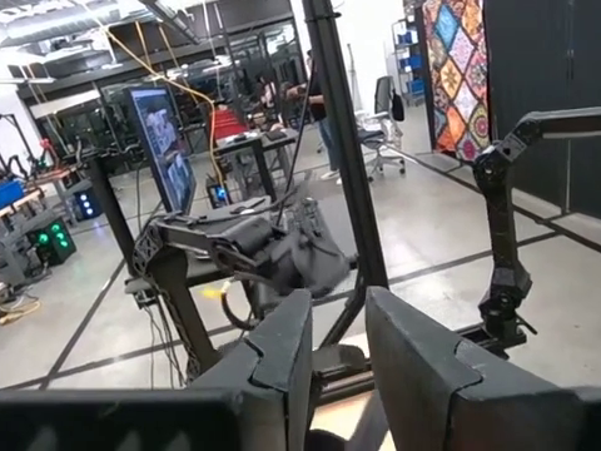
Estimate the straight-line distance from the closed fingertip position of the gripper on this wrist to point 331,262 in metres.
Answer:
0.327

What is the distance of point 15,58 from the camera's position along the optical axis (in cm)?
503.3

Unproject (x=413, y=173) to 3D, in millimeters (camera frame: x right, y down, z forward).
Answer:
(1318, -604, 4740)

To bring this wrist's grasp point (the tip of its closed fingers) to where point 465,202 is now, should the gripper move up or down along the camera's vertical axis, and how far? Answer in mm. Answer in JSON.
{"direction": "up", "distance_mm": 228}

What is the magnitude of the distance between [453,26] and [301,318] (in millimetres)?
4347

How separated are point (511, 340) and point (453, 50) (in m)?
3.725

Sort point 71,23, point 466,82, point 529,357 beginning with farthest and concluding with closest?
point 71,23 > point 466,82 > point 529,357

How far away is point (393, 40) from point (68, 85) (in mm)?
4237

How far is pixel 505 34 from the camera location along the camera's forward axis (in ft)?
10.210

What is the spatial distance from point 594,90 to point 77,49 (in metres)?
5.552

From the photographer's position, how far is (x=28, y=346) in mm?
3135

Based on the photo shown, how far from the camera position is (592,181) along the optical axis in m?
2.765

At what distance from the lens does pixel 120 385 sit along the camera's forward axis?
2.426 metres

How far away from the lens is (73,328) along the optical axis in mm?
3224

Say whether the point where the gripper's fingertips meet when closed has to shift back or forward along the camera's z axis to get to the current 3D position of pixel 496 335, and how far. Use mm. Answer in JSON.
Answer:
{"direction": "forward", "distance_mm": 728}

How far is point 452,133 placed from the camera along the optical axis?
4.368m

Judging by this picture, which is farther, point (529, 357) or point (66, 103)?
point (66, 103)

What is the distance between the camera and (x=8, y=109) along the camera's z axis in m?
5.180

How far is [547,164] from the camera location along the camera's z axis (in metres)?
3.144

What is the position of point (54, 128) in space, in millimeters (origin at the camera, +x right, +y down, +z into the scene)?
(-3235, -1275, 5277)

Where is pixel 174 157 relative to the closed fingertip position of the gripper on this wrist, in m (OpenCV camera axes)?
(-0.436, -0.251, 1.264)

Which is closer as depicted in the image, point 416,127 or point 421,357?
point 421,357

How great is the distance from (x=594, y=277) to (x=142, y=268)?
2541 millimetres

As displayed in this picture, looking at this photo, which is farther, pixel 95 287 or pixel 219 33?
pixel 219 33

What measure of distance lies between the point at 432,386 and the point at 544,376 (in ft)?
6.884

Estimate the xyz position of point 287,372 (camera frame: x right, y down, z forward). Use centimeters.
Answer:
(-0.2, 2.4, 6.5)

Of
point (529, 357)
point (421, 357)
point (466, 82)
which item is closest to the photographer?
point (421, 357)
